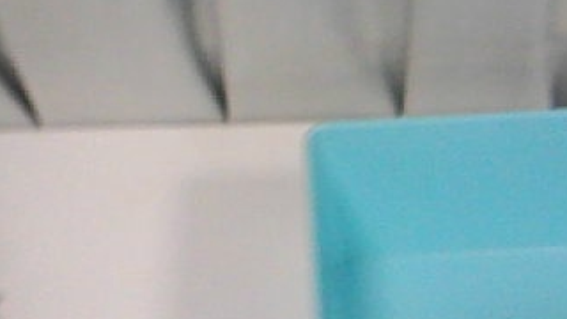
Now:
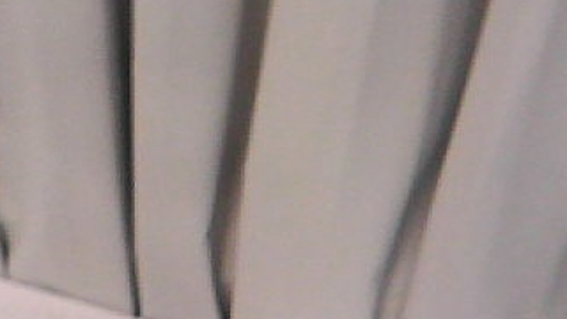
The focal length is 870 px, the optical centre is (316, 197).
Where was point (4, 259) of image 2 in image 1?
out of view
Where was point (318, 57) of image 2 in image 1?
out of view
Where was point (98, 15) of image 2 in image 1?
out of view
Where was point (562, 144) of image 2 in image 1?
out of view
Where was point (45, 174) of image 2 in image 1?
out of view
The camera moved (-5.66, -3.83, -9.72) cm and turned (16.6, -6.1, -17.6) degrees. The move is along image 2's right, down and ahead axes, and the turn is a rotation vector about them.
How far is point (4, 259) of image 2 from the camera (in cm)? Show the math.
In image 1: out of view, so can't triangulate
Depth ≈ 75.1 cm
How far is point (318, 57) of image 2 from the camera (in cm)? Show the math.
In image 1: out of view, so can't triangulate
Depth ≈ 53.4 cm
